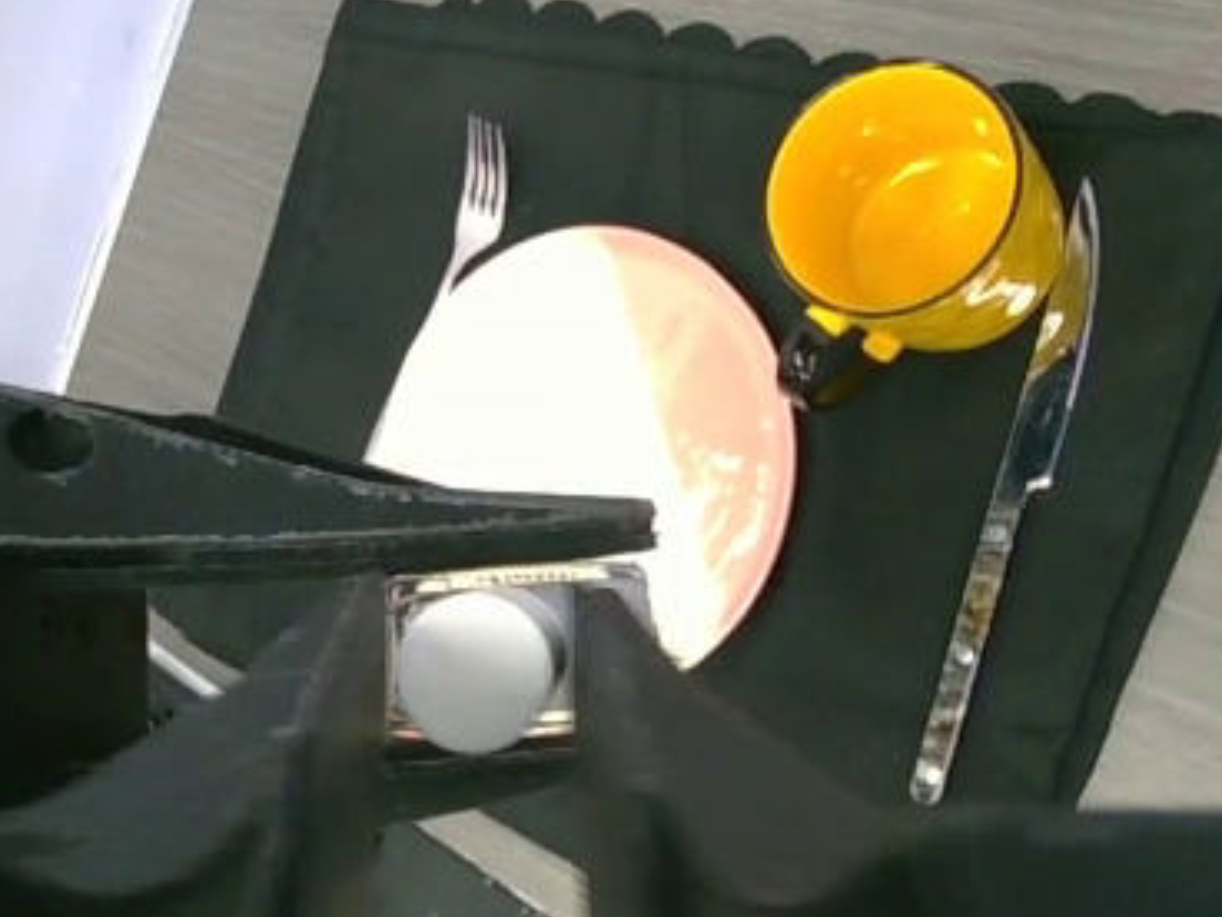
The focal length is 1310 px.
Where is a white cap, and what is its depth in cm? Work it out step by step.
Location: (479, 656)
Endpoints: (478, 593), (478, 752)
Size in the image = 752 - 593 = 159 px
Physical size ≈ 1.9 cm
Depth = focal length × physical size / size in the image = 1310 × 1.9 / 159 = 15.7 cm
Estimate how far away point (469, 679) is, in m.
0.153
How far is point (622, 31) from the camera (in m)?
0.598
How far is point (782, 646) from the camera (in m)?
0.518
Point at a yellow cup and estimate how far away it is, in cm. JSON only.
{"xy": [914, 230], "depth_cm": 50.1}
